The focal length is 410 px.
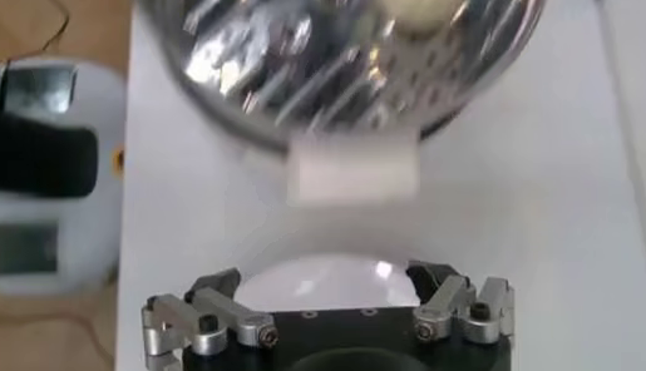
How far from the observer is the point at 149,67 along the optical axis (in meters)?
0.470

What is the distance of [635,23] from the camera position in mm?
502

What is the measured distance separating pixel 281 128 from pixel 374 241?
9.10 inches

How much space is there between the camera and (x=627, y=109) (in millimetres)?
520

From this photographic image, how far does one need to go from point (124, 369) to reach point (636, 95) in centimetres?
65.0

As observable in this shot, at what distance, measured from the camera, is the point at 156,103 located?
462 mm

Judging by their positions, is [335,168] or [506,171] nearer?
[335,168]

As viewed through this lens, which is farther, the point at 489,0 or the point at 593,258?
the point at 593,258

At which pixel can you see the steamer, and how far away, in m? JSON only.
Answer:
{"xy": [237, 78], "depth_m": 0.325}

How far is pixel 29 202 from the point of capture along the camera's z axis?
2.918ft

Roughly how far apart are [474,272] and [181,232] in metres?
0.327

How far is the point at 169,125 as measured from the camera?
1.507 ft

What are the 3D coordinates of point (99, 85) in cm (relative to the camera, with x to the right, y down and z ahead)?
(-55.9, -24.9, 99.9)

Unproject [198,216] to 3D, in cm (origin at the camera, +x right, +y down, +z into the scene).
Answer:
(-13.5, 3.3, 44.4)

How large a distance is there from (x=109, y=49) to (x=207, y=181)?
3.422ft

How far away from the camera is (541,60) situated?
532 millimetres

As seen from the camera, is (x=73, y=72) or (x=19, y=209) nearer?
(x=19, y=209)

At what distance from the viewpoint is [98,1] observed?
1.269 metres
